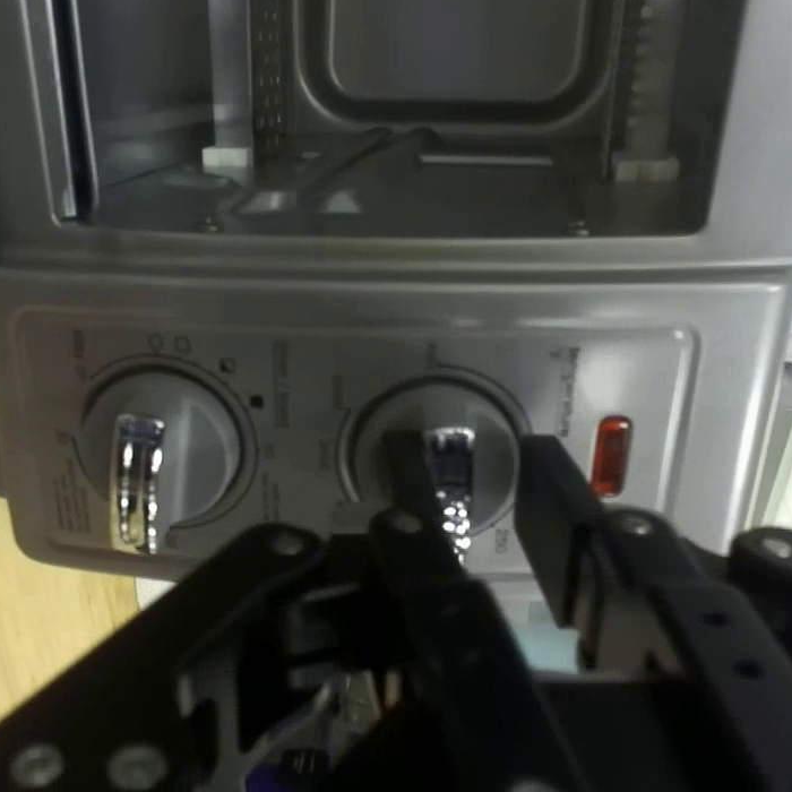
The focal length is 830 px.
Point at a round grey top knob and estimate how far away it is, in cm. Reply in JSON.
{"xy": [158, 425], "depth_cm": 16.5}
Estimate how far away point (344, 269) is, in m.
0.165
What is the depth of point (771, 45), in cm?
15.9
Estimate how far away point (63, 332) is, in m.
0.181
